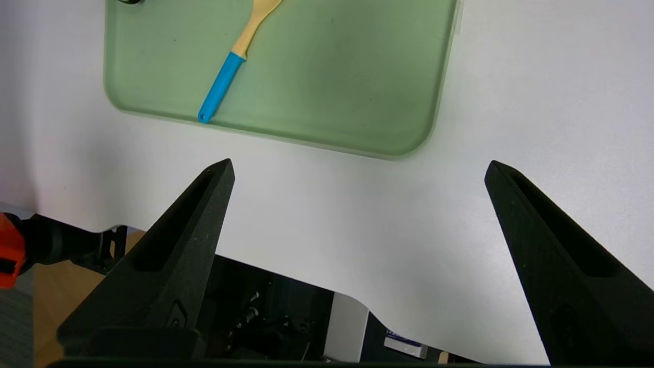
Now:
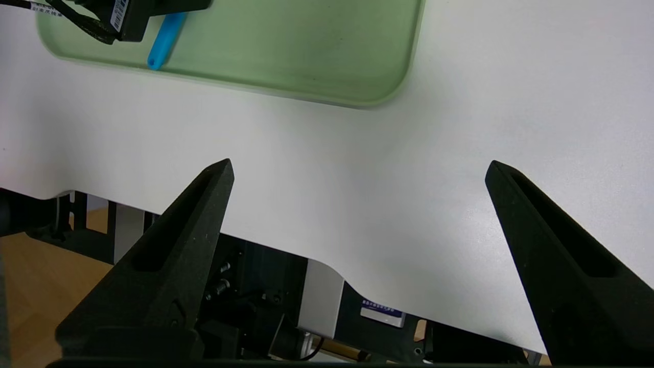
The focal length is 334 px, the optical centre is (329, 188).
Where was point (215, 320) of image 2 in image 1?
[245, 347]
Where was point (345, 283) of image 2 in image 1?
[370, 314]
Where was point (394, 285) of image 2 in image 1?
[419, 321]
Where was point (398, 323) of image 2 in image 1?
[418, 353]
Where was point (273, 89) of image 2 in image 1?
[310, 142]
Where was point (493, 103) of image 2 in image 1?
[509, 158]
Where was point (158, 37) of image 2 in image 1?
[209, 94]
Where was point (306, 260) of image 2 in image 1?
[332, 294]
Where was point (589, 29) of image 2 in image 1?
[594, 96]
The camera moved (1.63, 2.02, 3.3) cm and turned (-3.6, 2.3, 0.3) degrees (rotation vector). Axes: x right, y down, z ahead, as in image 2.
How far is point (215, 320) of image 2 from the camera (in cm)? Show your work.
Match in image 1: (245, 347)
Lens distortion: small
With the camera's turn undone = (245, 347) rotated by (3.6, -2.3, -0.3) degrees = (234, 324)
Shift in x = 234 - 215 = 19 px
Pixels from centre = 234 - 329 = -95 px
Depth = (focal length * move right - pixels from centre * move ahead) / shift = (334 * 1.63 - (-95) * 3.3) / 19 = (544.42 - (-313.5)) / 19 = 857.92 / 19 = 45.2 cm
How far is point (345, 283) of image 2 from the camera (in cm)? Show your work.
Match in image 1: (370, 314)
Lens distortion: small
With the camera's turn undone = (370, 314) rotated by (3.6, -2.3, -0.3) degrees = (356, 290)
Shift in x = 356 - 345 = 11 px
Pixels from centre = 356 - 329 = 27 px
Depth = (focal length * move right - pixels from centre * move ahead) / shift = (334 * 1.63 - 27 * 3.3) / 11 = (544.42 - 89.1) / 11 = 455.32 / 11 = 41.4 cm
